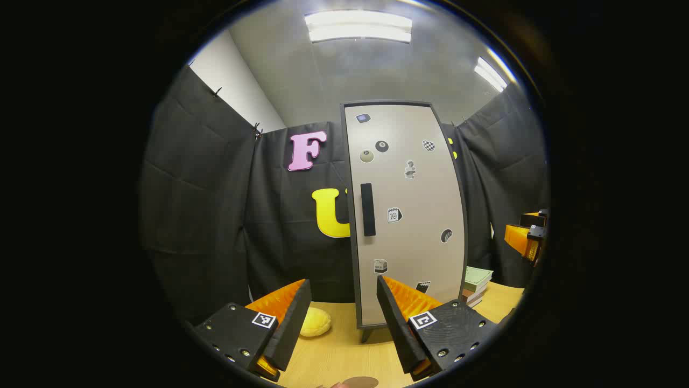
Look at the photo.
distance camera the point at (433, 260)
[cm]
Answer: 42.6
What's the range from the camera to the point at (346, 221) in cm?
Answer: 94.0
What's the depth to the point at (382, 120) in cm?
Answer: 52.7
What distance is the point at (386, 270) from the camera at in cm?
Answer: 43.5
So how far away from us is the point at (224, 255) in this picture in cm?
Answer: 82.1
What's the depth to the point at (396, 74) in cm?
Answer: 188.4
